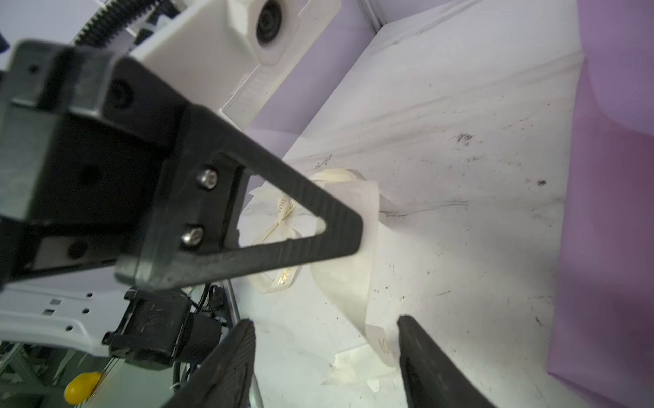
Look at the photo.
- Is the lilac wrapping paper @ (593, 295) less than 9 centimetres from the gripper's fingertips? True or false?
- false
